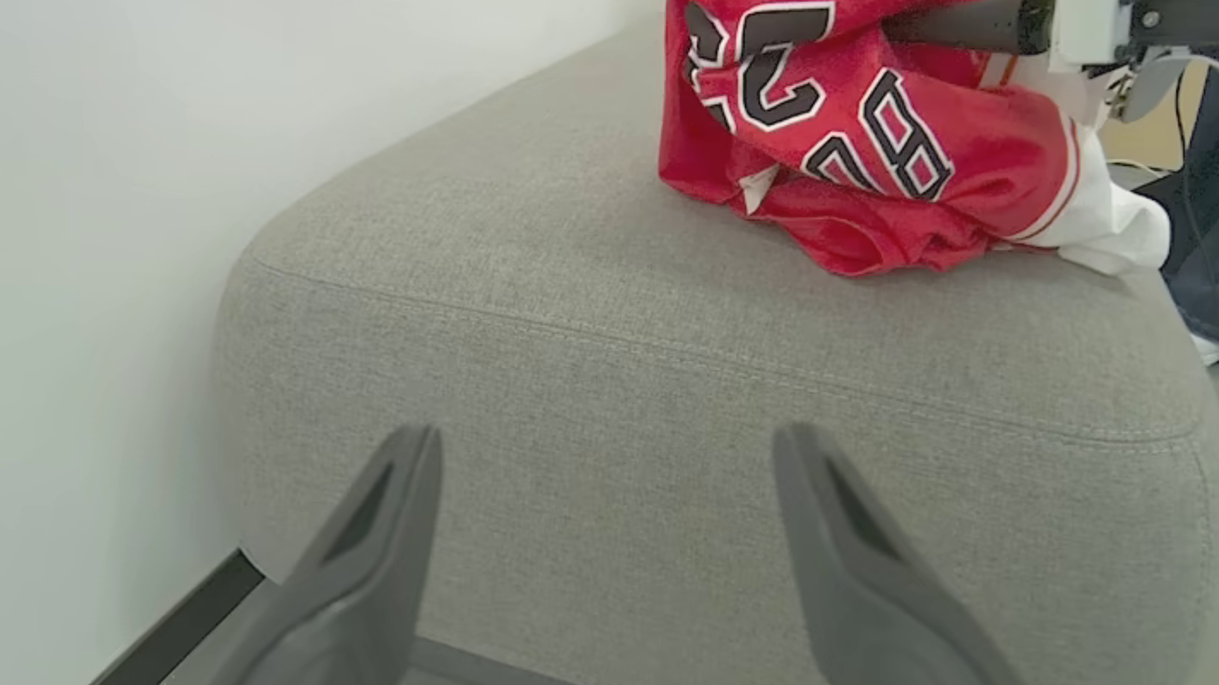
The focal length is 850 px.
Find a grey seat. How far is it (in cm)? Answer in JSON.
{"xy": [728, 422], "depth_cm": 38.5}
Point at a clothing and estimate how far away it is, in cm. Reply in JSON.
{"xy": [867, 125], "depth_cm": 35.8}
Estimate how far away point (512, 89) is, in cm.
71.2
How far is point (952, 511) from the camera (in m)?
0.364
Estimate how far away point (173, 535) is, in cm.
58.9
